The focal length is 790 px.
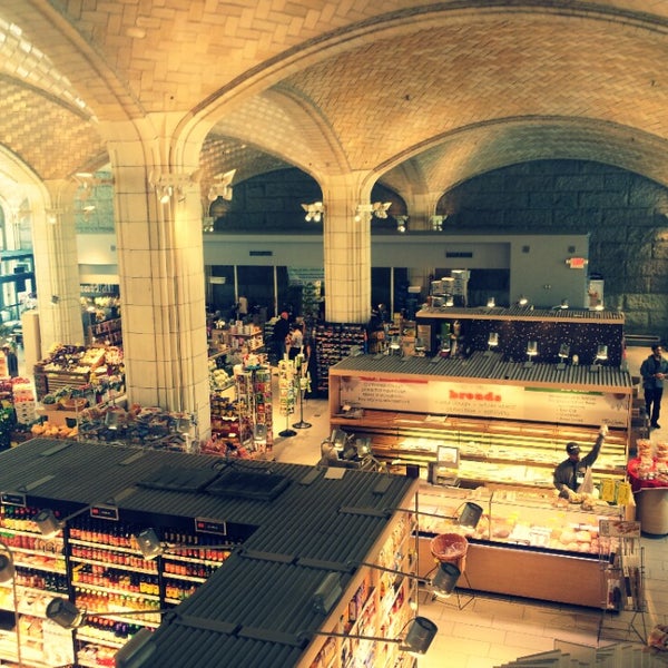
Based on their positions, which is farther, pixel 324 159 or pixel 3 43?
pixel 324 159

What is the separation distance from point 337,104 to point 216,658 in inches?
461

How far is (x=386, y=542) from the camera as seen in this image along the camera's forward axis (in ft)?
18.5

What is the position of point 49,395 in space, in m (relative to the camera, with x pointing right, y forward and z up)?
(-4.26, 11.80, -0.93)

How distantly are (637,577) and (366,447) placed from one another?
3.02 m

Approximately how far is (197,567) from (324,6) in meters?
6.06

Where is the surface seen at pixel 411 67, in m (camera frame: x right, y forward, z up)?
(1.26, 12.80, 4.33)

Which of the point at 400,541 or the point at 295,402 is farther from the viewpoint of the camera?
the point at 295,402

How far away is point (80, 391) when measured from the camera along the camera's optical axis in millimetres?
11594

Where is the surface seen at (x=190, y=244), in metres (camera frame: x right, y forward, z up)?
(-1.84, 10.15, 1.15)

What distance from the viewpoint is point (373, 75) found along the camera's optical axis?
13.0 m

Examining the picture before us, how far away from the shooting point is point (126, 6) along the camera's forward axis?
8031mm

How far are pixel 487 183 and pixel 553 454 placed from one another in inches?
614

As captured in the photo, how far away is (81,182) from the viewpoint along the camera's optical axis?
1000 centimetres

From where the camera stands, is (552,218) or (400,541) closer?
(400,541)

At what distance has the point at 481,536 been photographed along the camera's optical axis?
7973mm

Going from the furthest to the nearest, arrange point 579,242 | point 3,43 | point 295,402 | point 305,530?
1. point 579,242
2. point 295,402
3. point 3,43
4. point 305,530

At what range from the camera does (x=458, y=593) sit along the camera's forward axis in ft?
26.8

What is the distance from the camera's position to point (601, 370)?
1044cm

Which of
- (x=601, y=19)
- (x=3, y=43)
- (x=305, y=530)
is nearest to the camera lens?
(x=305, y=530)

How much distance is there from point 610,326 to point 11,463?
8.43 m

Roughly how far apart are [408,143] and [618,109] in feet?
13.6

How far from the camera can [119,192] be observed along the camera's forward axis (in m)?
9.84
